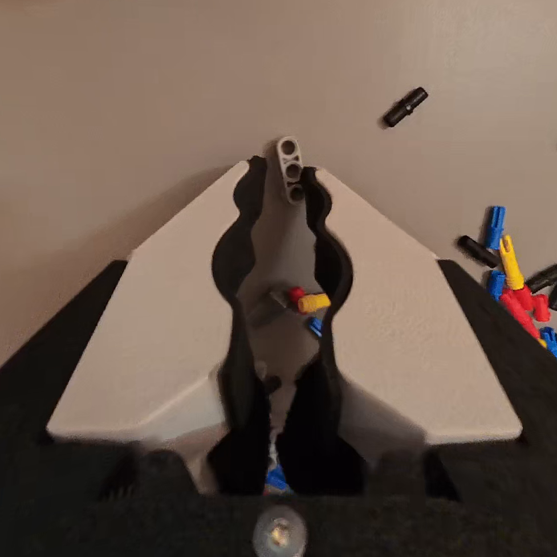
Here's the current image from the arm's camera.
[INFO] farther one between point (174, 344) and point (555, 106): point (555, 106)
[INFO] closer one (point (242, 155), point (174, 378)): point (174, 378)
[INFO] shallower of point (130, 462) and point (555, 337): point (130, 462)
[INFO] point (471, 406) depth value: 69 millimetres
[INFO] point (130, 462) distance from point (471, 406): 49 millimetres
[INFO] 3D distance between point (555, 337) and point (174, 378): 169 millimetres
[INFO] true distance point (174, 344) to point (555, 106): 157 millimetres
